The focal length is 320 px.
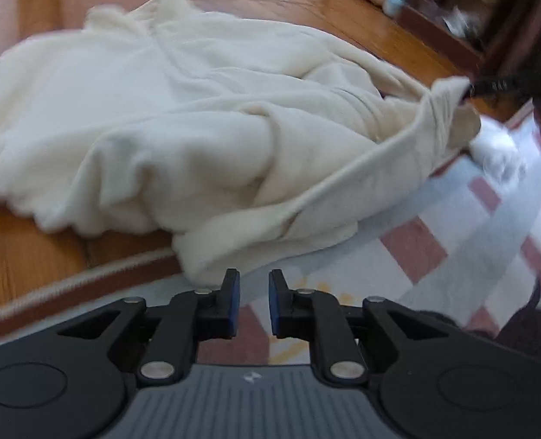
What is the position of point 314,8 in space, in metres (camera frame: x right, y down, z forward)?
(0.126, -0.560, 0.716)

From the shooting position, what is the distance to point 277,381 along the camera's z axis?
5.9 cm

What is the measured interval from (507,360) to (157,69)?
38.4 cm

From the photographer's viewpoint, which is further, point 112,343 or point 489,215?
point 489,215

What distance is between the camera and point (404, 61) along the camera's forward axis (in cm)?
63.2

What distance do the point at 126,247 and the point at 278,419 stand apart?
0.196 metres

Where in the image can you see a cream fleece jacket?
(182, 108)

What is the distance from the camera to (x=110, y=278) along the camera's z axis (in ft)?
0.648

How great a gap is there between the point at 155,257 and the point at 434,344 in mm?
190

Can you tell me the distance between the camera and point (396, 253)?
0.911 ft

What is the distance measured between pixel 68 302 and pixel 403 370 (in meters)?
0.202

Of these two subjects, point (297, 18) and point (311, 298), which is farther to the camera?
point (297, 18)

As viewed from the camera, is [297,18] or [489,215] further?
[297,18]

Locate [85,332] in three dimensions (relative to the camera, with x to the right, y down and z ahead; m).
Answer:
(-0.052, 0.032, 0.076)

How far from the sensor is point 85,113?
0.248 metres

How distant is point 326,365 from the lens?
2.50 inches

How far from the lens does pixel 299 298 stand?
0.105 m

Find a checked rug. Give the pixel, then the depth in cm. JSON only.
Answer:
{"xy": [420, 246], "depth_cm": 29.2}

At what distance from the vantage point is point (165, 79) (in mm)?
314
